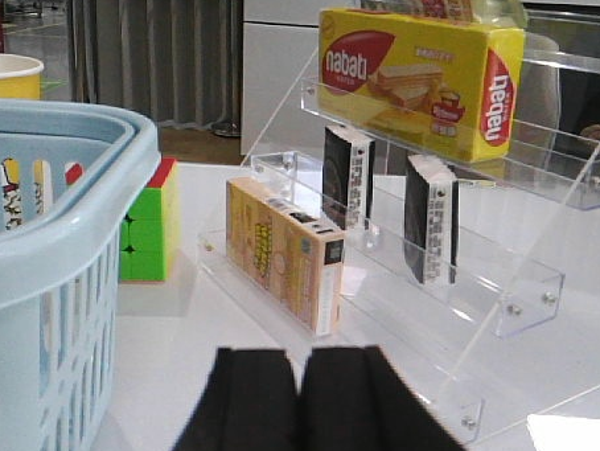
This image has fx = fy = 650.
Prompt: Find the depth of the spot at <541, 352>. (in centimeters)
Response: 50.8

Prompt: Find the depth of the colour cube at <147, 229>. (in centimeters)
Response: 55.6

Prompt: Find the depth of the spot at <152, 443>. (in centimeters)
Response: 38.9

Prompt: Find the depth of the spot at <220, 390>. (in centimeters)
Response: 10.0

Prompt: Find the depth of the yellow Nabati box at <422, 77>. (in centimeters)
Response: 48.1

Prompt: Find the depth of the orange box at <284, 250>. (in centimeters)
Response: 51.3

